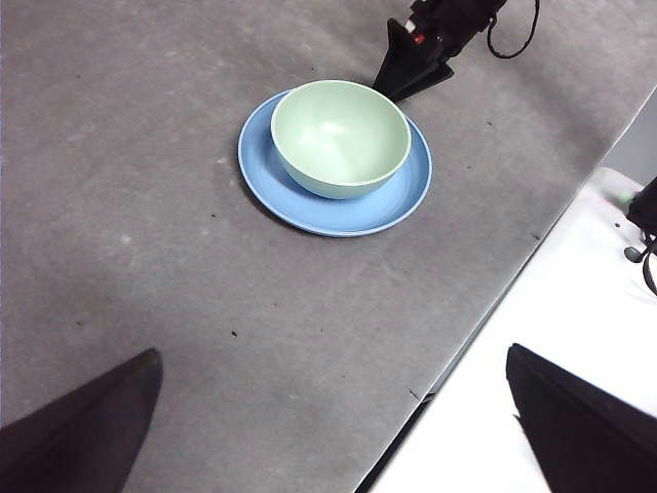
Query: Tell me which of the point at (x=380, y=19) and the point at (x=543, y=250) is more distant from the lens.
Result: The point at (x=380, y=19).
Query: Which one is more in the foreground, the point at (x=187, y=40) or the point at (x=211, y=154)?
Result: The point at (x=211, y=154).
Query: closer to camera: the point at (x=204, y=89) or the point at (x=355, y=314)?
Result: The point at (x=355, y=314).
Query: Distance from camera: which is greater, the point at (x=170, y=376) or the bowl near (x=338, y=138)?
Result: The bowl near (x=338, y=138).
Query: What's the spatial distance between the bowl near (x=338, y=138) and the point at (x=187, y=40)?
Result: 23.2 cm.
Query: Judging from the image, how far is the point at (x=543, y=250) from the point at (x=211, y=154)?
Result: 35.6 cm.
